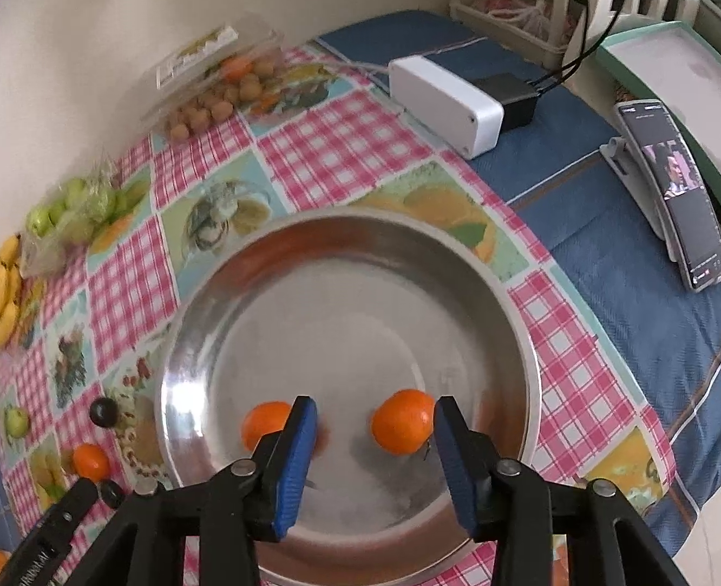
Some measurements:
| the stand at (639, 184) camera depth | 203 millimetres. |
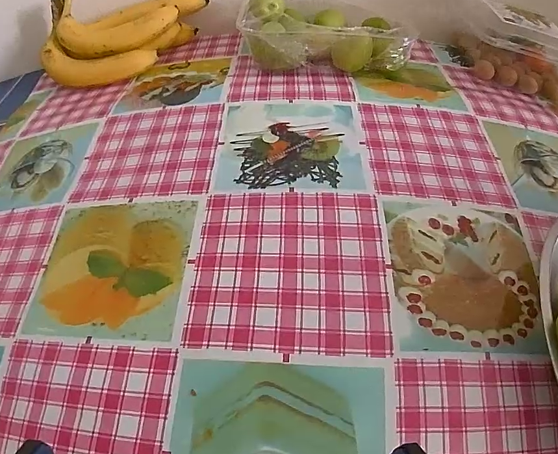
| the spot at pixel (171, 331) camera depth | 222 millimetres. |
